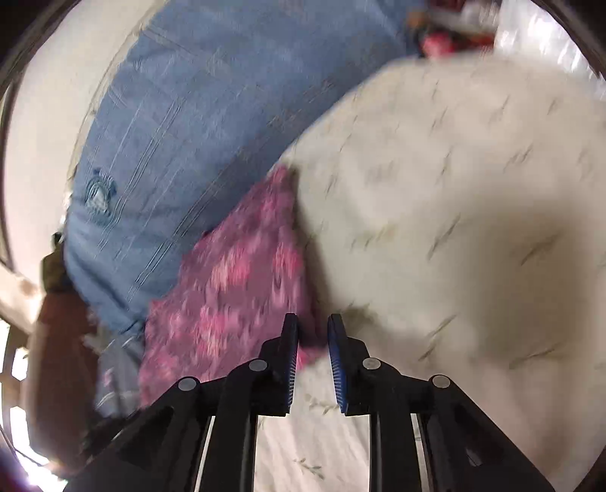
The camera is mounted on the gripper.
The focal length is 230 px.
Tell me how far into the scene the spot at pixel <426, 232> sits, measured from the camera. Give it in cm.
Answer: It's roughly 10.2 centimeters from the lens.
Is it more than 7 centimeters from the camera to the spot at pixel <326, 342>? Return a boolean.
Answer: True
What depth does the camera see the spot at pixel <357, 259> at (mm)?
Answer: About 127 millimeters.
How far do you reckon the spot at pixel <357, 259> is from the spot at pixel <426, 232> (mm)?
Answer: About 41 millimeters apart.
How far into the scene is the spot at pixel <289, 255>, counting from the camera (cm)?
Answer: I'd say 15.4 centimeters.
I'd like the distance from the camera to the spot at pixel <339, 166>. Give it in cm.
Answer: Estimated at 18.4 centimeters.
